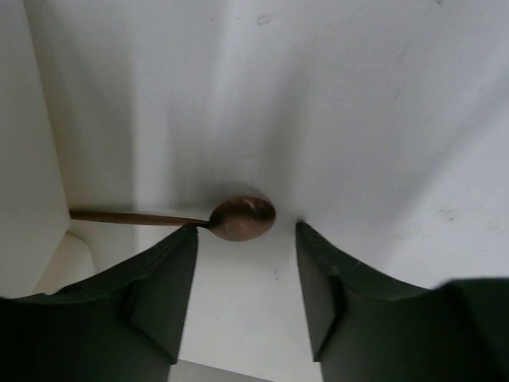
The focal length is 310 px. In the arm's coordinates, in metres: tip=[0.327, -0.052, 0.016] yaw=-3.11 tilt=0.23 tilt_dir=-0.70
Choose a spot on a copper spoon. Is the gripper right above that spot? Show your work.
Copper spoon: at (242, 218)
Where the gripper would land: (244, 229)
Gap right in the image ≈ 0.000 m
Gap up in the image ≈ 0.012 m
Image right, in the arm's axes = (cos(yaw), sin(yaw)) = (cos(-3.11), sin(-3.11)) = (-1.000, -0.032)
Image up, in the arm's axes = (-sin(yaw), cos(yaw)) = (0.032, -1.000)
Move = gap right · image right + gap up · image up = 0.000 · (-1.000, -0.032) + 0.012 · (0.032, -1.000) = (0.000, -0.012) m
Target = tip + move = (0.327, -0.052) + (0.000, -0.012) = (0.327, -0.064) m
Distance to move = √(0.000² + (-0.012)²) = 0.012 m
Lined up (within 0.02 m)? 0.012 < 0.02, so yes
